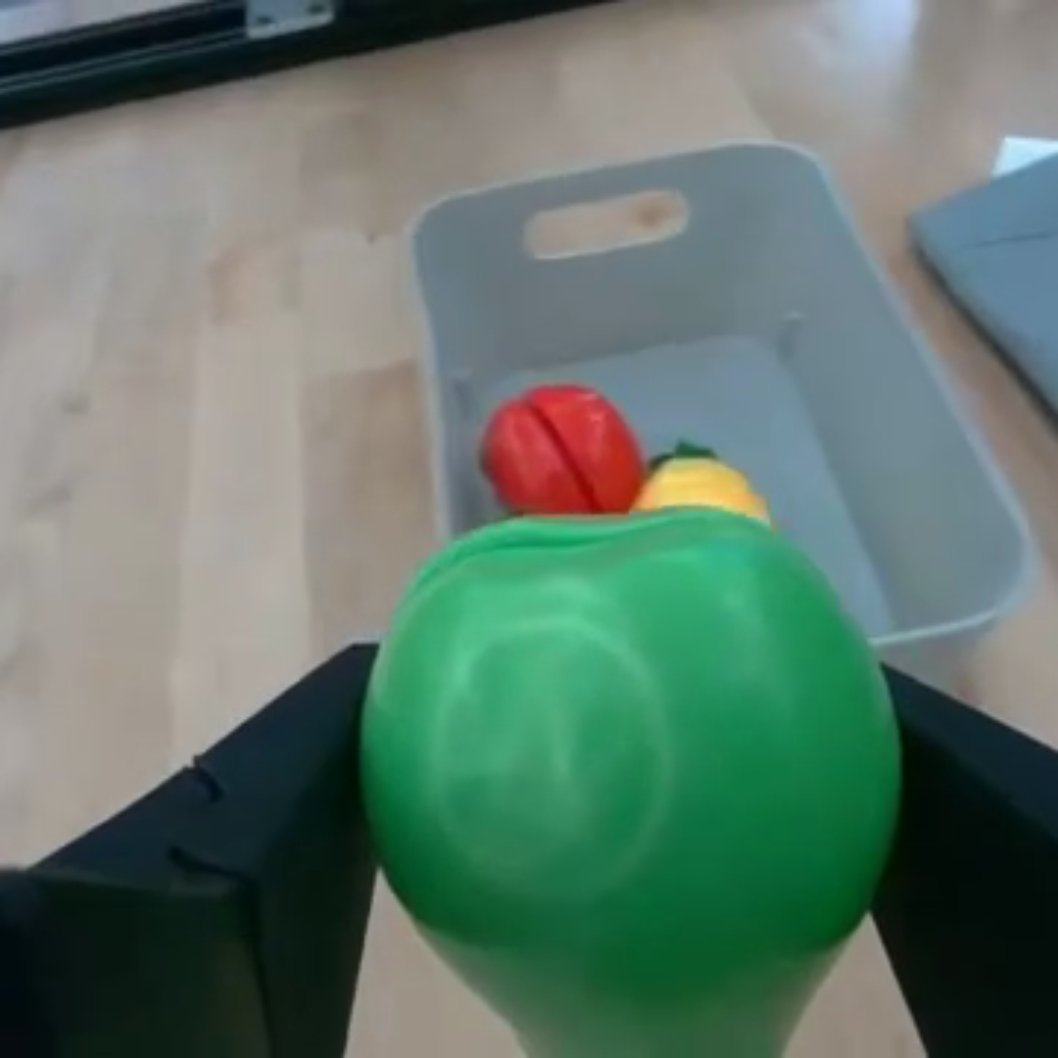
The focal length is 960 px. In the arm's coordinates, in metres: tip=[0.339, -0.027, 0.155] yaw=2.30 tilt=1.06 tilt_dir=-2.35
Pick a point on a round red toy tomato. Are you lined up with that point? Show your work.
Round red toy tomato: pixel (565, 468)
Spot straight below the gripper: (630, 704)
Error right in the picture ≈ -0.017 m
Error up in the picture ≈ 0.151 m
Picture right, in the arm's axes = (cos(yaw), sin(yaw)) = (cos(2.30), sin(2.30)) = (-0.666, 0.746)
Picture up, in the arm's axes = (-sin(yaw), cos(yaw)) = (-0.746, -0.666)
Move = error right × picture right + error up × picture up = -0.017 × (-0.666, 0.746) + 0.151 × (-0.746, -0.666) = (-0.101, -0.113) m
Target = tip + move = (0.339, -0.027) + (-0.101, -0.113) = (0.238, -0.140) m
Distance to move = √((-0.101)² + (-0.113)²) = 0.152 m
Lined up (within 0.02 m)? 0.152 ≥ 0.02, so no
